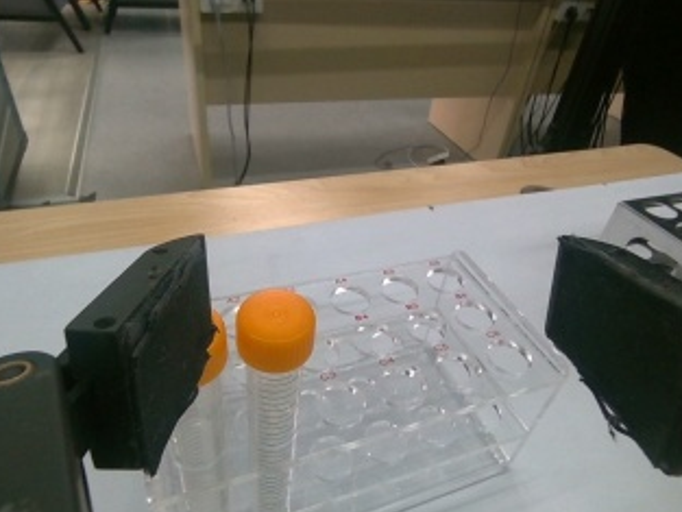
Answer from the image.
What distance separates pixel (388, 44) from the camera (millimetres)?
Depth: 1481 mm.
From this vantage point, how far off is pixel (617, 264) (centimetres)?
It's roughly 8.4 cm from the lens.
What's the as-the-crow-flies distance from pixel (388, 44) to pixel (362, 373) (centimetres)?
149.1 cm or so.
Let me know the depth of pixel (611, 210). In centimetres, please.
I'd say 43.3 cm.
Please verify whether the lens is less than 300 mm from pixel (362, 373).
Yes
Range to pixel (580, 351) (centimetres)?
About 9.4 cm from the camera.
